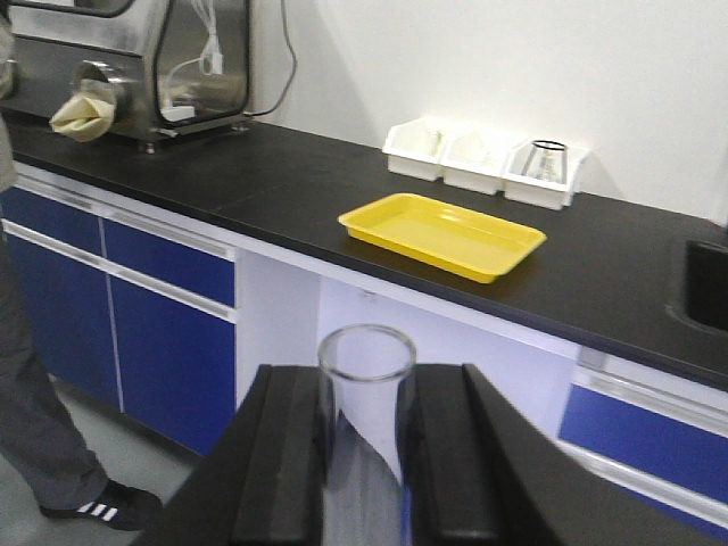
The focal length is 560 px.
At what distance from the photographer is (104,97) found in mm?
1405

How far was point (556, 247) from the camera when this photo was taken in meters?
1.127

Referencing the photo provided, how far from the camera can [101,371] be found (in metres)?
1.570

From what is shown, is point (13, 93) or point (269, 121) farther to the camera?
point (269, 121)

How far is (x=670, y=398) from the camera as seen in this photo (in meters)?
0.818

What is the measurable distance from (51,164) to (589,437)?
1274 millimetres

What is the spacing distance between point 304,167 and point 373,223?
41.4 cm

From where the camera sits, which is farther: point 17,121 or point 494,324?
point 17,121

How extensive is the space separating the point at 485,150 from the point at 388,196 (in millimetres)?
409

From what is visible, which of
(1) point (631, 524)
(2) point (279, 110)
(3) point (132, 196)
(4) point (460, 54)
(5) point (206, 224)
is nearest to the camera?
(1) point (631, 524)

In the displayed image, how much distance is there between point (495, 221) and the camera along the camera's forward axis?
113.6 cm

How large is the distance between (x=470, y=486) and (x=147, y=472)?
1.660 metres

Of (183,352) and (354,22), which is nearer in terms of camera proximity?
(183,352)

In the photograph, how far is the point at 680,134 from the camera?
4.418ft

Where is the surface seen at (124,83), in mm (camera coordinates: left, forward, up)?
(590, 1401, 430)

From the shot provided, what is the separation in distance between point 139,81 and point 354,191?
596mm

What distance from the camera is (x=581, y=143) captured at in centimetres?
146.1

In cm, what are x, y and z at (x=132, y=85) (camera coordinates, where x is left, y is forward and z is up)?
(56.7, 139.4, 42.2)

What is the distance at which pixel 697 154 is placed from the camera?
52.87 inches

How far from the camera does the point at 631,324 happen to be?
2.831ft

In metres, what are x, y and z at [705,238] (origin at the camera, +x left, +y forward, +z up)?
(-0.755, 1.244, 0.041)

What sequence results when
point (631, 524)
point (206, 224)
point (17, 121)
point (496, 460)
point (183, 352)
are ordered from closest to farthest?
point (631, 524) → point (496, 460) → point (206, 224) → point (183, 352) → point (17, 121)

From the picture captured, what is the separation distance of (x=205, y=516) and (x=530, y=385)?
1.352 meters
